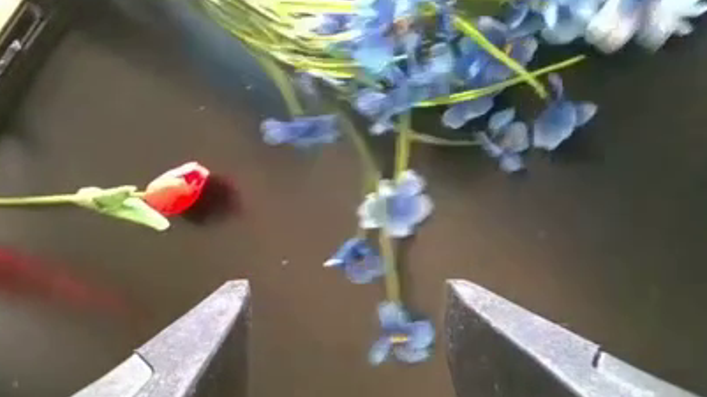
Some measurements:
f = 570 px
Let me know the depth of the surface at (x=265, y=265).
About 34.7 cm.
how far is it the surface at (x=265, y=265) to the surface at (x=563, y=360)
About 28.5 cm.
What's the depth to the surface at (x=462, y=90)?
About 30.3 cm.
depth of the surface at (x=233, y=297)
About 9.2 cm.
Which of the surface at (x=563, y=360) and the surface at (x=385, y=327) is the camera farther from?
The surface at (x=385, y=327).
Tell me how far into the scene the surface at (x=573, y=57) sits, measured from the camera.
About 29.4 cm.
Please tell me the depth of the surface at (x=386, y=325) as seen from the camera.
About 30.0 cm.
